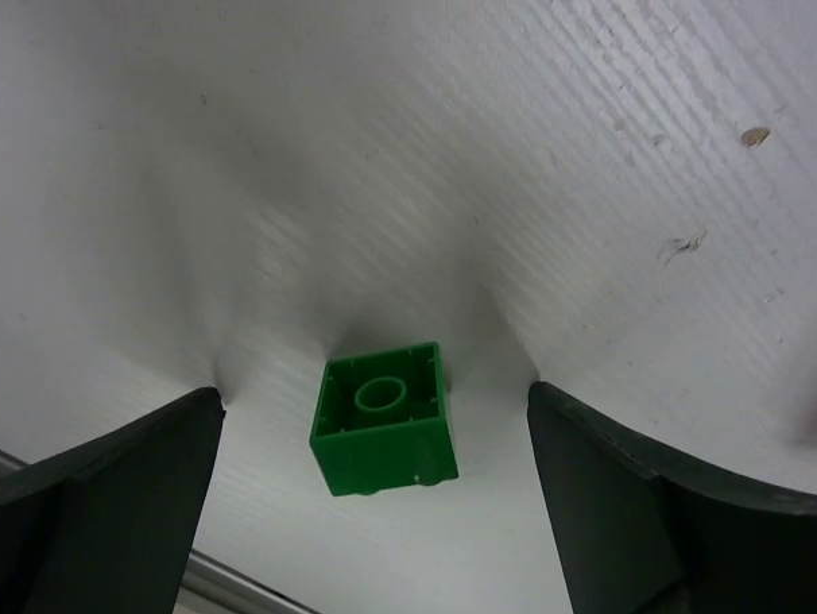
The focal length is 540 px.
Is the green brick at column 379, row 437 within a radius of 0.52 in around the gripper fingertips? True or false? false
